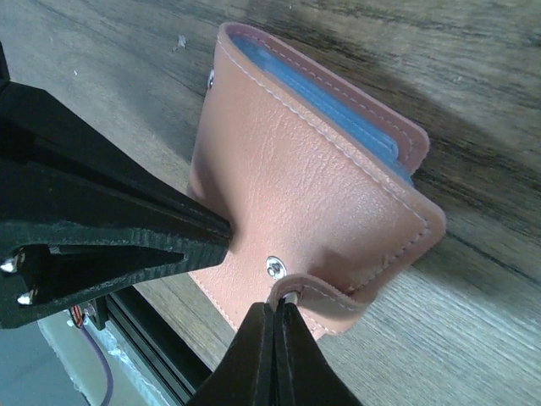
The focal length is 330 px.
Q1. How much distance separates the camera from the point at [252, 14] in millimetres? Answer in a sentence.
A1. The picture puts the point at [252, 14] at a depth of 105 millimeters.

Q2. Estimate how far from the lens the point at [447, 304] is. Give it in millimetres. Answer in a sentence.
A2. The camera is separated from the point at [447, 304] by 95 millimeters.

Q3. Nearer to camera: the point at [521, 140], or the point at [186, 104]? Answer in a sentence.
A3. Comparing how far the point at [521, 140] and the point at [186, 104] are from the camera, the nearer is the point at [521, 140].

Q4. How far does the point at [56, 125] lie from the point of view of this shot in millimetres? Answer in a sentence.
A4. The point at [56, 125] sits 95 millimeters from the camera.

